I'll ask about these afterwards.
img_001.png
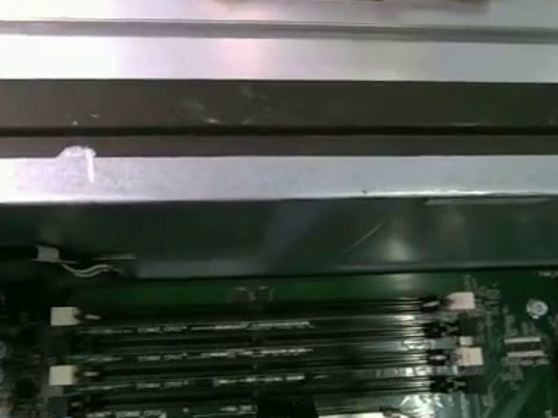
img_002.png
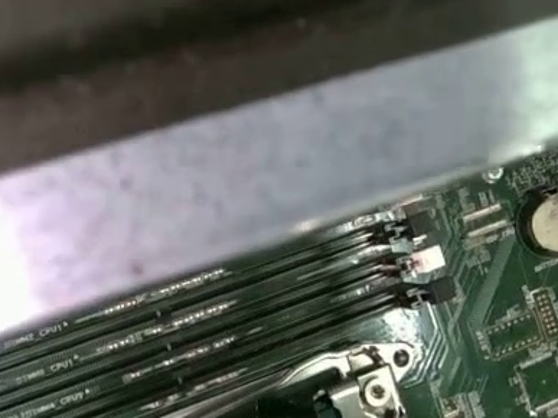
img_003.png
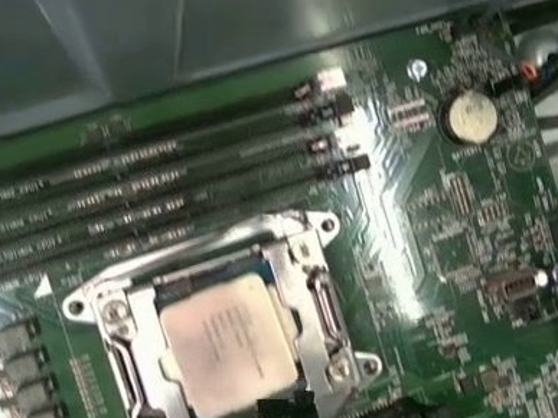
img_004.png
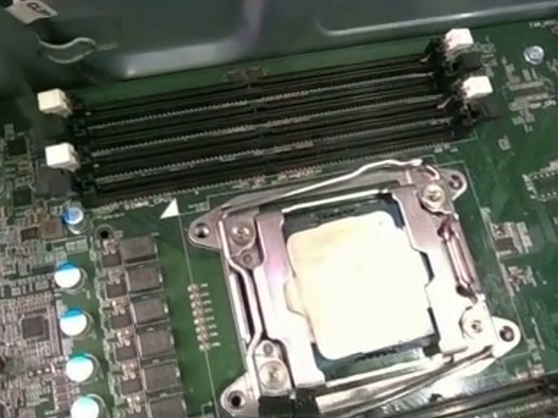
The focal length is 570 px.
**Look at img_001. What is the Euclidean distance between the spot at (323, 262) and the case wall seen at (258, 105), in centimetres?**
12.8

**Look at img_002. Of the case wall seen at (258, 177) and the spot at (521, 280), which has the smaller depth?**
case wall seen at (258, 177)

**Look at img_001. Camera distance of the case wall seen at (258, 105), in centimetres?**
8.4

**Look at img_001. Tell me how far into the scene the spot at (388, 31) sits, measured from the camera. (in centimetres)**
29.2

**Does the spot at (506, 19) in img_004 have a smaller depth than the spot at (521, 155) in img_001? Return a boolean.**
false

